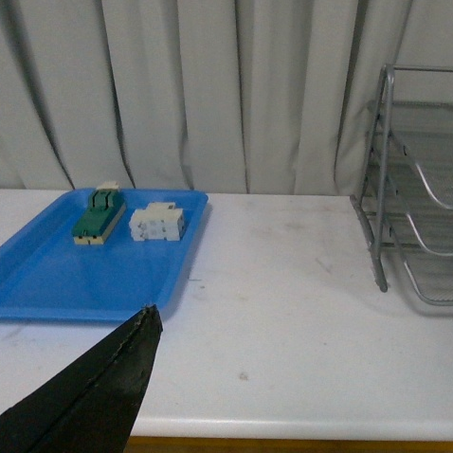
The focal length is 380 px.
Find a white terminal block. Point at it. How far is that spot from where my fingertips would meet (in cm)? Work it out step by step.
Where the fingertips would meet: pixel (306, 310), depth ≈ 10.2 cm
White terminal block: pixel (156, 222), depth ≈ 59.0 cm
Ahead = object depth − fingertip depth = 59.0 − 10.2 = 48.8 cm
Right of the fingertips ≈ -19.1 cm
Down from the fingertips ≈ -3.5 cm
Total distance = √(ahead² + right² + down²) = √(48.8² + (-19.1)² + (-3.5)²) = 52.5 cm
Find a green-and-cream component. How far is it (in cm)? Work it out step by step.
Location: (99, 216)
Opposite edges: (86, 210), (115, 225)
Span in pixels = √((115 − 86)² + (225 − 210)²) = 33 px
Actual span ≈ 5.4 cm
Depth = focal length × actual span / span in pixels = 380 × 5.4 / 33 = 62.2 cm
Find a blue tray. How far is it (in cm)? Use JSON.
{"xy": [27, 281], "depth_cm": 51.1}
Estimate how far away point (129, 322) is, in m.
0.089
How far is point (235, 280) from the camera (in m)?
0.526
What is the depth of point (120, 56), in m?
0.597
